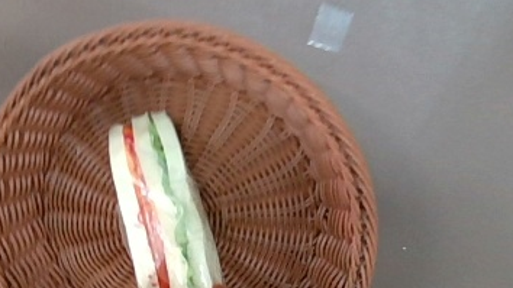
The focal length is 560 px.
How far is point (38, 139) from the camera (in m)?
0.433
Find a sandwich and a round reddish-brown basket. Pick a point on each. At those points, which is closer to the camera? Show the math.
Sandwich: at (161, 219), depth ≈ 36.5 cm
Round reddish-brown basket: at (293, 249), depth ≈ 43.4 cm
Depths: 36.5 < 43.4
Answer: sandwich
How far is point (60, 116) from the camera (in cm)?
43.3
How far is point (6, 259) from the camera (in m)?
0.438
